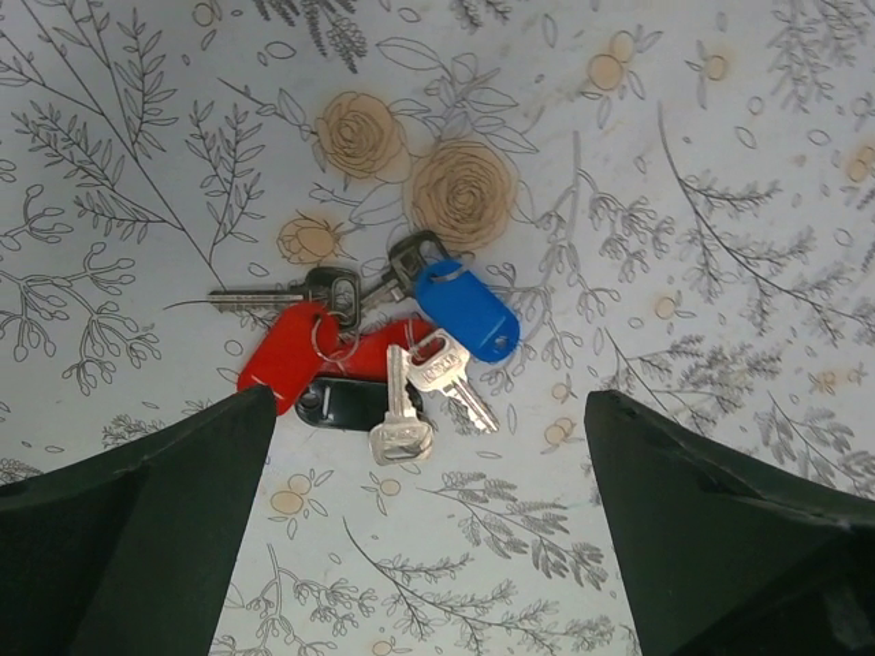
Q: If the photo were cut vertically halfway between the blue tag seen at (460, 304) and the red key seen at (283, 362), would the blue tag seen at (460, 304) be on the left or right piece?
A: right
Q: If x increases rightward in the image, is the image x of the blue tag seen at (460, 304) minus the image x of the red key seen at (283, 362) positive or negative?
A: positive
